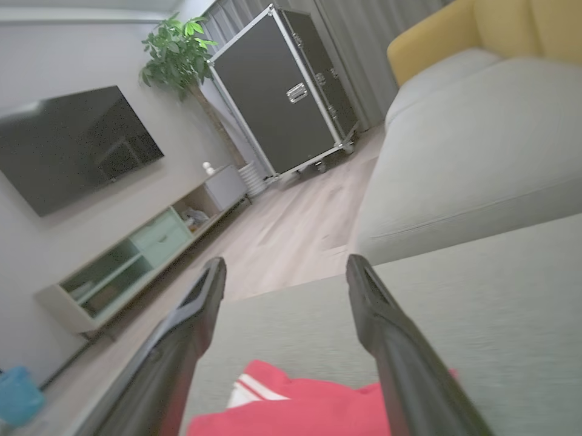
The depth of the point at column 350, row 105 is 3.22 metres.
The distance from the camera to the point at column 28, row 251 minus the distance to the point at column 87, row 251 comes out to -0.27 metres.
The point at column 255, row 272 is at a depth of 1.57 metres.
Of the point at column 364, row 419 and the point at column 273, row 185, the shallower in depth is the point at column 364, row 419.
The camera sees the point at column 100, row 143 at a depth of 2.31 metres.
